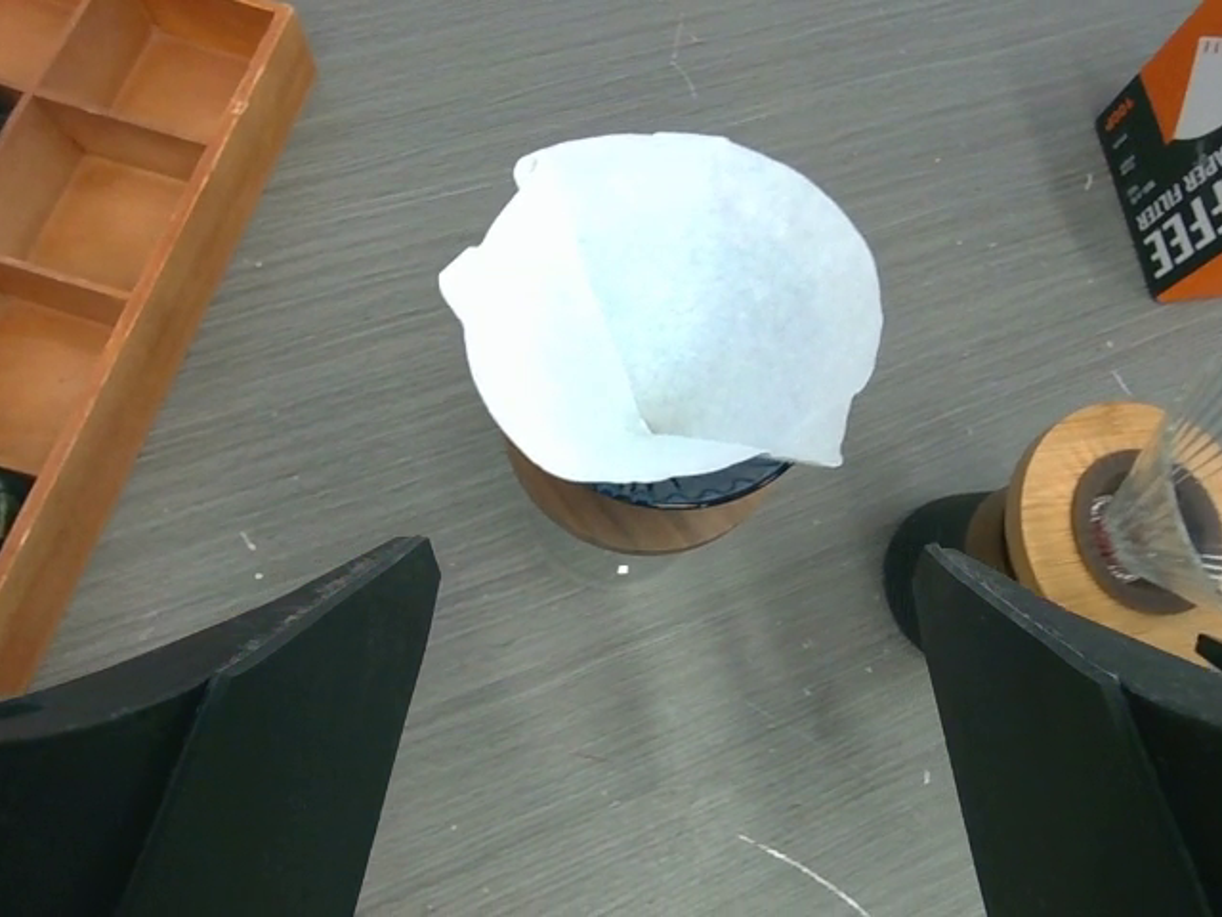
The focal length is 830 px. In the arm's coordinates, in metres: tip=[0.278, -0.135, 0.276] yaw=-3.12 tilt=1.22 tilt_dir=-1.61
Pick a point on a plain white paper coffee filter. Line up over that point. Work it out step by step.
Plain white paper coffee filter: pixel (663, 291)
Spot straight below the gripper: (592, 682)
Offset right in the image ≈ 0.008 m
Offset up in the image ≈ 0.102 m
Image right, in the arm's axes = (cos(yaw), sin(yaw)) = (cos(-3.12), sin(-3.12)) = (-1.000, -0.022)
Image up, in the arm's axes = (-sin(yaw), cos(yaw)) = (0.022, -1.000)
Move = offset right * image right + offset up * image up = 0.008 * (-1.000, -0.022) + 0.102 * (0.022, -1.000) = (-0.006, -0.102) m
Target = tip + move = (0.278, -0.135) + (-0.006, -0.102) = (0.272, -0.237) m
Length of the move = sqrt((-0.006)^2 + (-0.102)^2) = 0.102 m
Lined up already (within 0.02 m)? 0.102 >= 0.02, so no
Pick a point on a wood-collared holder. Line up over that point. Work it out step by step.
Wood-collared holder: pixel (1030, 530)
Spot straight below the gripper: (592, 682)
Offset right in the image ≈ 0.145 m
Offset up in the image ≈ 0.042 m
Image right, in the arm's axes = (cos(yaw), sin(yaw)) = (cos(-3.12), sin(-3.12)) = (-1.000, -0.022)
Image up, in the arm's axes = (-sin(yaw), cos(yaw)) = (0.022, -1.000)
Move = offset right * image right + offset up * image up = 0.145 * (-1.000, -0.022) + 0.042 * (0.022, -1.000) = (-0.144, -0.045) m
Target = tip + move = (0.278, -0.135) + (-0.144, -0.045) = (0.134, -0.180) m
Length of the move = sqrt((-0.144)^2 + (-0.045)^2) = 0.151 m
Lined up already (within 0.02 m)? 0.151 >= 0.02, so no
